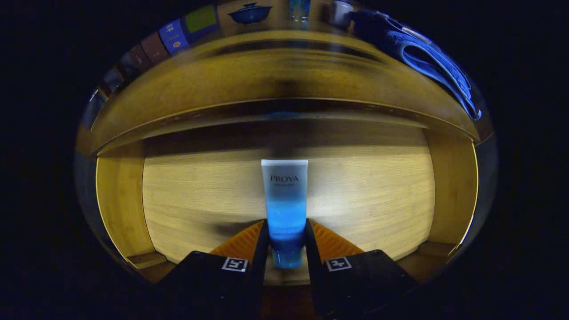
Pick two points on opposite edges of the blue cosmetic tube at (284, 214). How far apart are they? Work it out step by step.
Real span ≈ 3.6 cm
Edge pixels: (266, 214), (306, 214)
Apparent span = 306 - 266 = 40 px
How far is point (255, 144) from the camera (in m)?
0.18
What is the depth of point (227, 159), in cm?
17.5
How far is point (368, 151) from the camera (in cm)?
17.7
